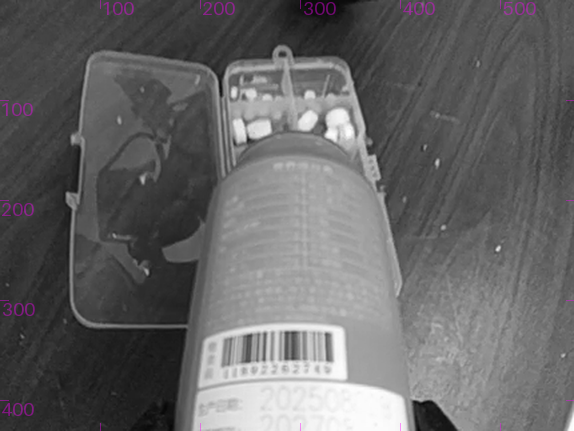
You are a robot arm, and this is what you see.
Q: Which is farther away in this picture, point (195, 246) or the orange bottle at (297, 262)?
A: Point (195, 246).
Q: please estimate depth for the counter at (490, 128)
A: About 240 mm.
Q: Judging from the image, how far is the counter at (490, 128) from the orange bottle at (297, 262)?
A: About 201 mm.
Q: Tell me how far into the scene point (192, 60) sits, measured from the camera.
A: About 237 mm.
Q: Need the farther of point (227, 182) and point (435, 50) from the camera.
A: Point (435, 50).
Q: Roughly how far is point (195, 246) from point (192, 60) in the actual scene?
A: About 108 mm.
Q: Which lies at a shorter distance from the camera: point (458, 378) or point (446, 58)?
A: Point (458, 378).
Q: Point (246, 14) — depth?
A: About 255 mm.
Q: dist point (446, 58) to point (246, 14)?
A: About 128 mm.
